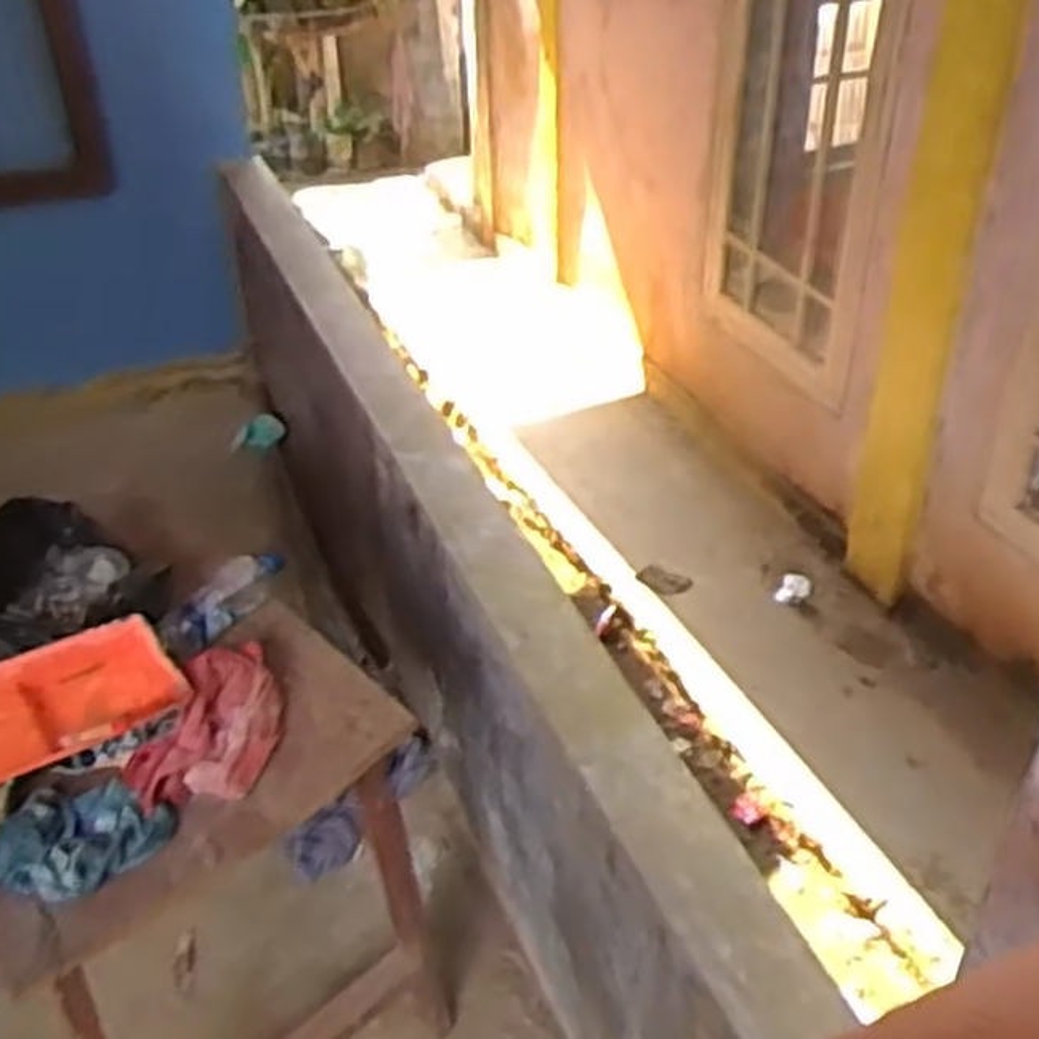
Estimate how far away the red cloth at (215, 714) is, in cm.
133.1
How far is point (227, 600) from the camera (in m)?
1.462
